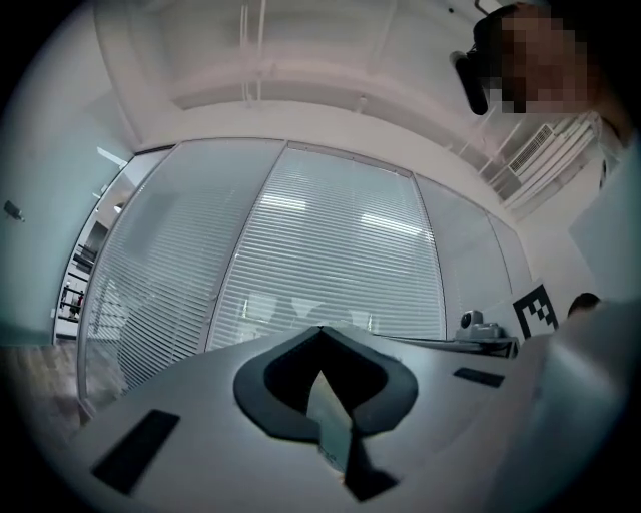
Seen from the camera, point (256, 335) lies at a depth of 20.0 in.
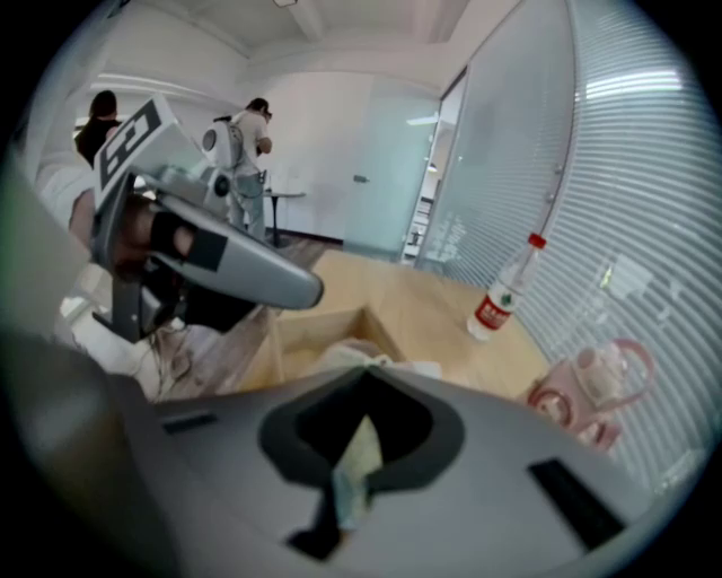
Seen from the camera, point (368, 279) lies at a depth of 16.1 in.
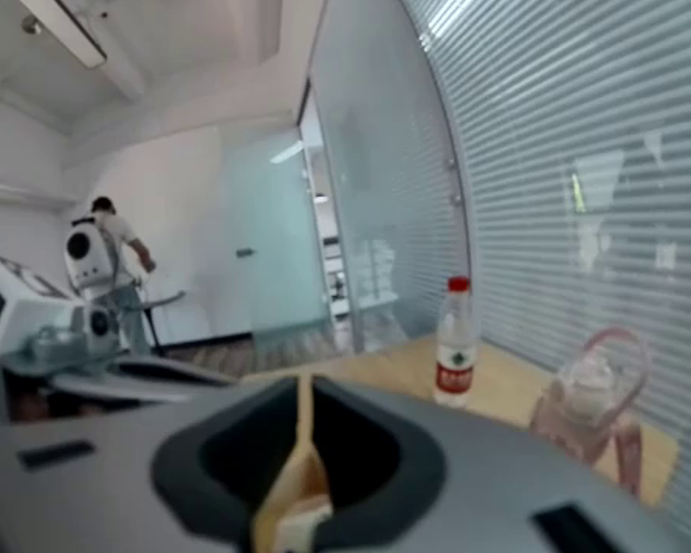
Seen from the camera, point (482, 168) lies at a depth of 19.9 in.
